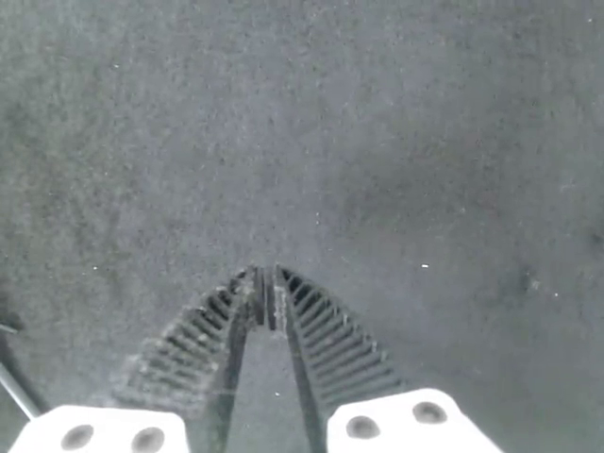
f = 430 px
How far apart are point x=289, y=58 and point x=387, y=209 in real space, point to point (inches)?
It comes to 3.0in.
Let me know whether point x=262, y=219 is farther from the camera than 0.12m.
yes
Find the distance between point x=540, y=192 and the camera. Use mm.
Estimated at 190mm.
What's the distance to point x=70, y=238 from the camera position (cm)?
That's 17.7cm.
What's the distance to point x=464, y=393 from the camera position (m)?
Depth: 0.195m.
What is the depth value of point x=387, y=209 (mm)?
Maybe 186mm.
